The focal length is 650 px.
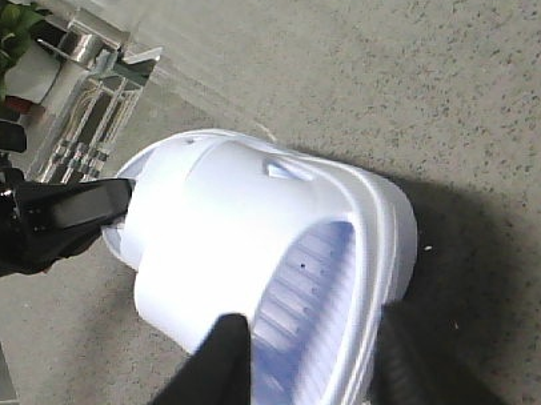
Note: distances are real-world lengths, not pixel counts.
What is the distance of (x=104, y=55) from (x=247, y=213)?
1.00m

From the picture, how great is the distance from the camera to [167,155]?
333 millimetres

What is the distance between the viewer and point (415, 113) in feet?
1.16

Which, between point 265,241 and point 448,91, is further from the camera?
point 448,91

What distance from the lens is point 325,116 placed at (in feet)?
1.44

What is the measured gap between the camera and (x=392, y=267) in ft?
0.73

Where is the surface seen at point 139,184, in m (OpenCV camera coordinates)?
(-0.067, -0.009, 0.338)

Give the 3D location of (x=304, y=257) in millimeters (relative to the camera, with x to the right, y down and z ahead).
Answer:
(13, 21, 248)

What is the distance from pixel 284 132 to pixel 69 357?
13.02 inches

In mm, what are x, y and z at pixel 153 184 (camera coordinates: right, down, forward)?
(-56, -9, 321)

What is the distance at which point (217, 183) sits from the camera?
0.28 meters

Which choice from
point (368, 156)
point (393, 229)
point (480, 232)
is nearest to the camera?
point (393, 229)

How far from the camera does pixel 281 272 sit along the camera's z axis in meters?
0.25

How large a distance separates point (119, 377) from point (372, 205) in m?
0.36

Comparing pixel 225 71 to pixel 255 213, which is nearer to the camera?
pixel 255 213

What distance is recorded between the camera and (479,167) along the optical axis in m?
0.29

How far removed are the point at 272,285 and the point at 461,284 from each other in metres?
0.09

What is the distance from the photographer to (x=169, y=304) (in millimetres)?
278

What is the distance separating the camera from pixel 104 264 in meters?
0.69

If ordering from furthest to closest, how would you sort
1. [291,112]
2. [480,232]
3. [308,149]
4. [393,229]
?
[291,112] → [308,149] → [480,232] → [393,229]

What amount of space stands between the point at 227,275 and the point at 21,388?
56.5 centimetres

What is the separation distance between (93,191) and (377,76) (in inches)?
7.65

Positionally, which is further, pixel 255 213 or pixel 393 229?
pixel 255 213
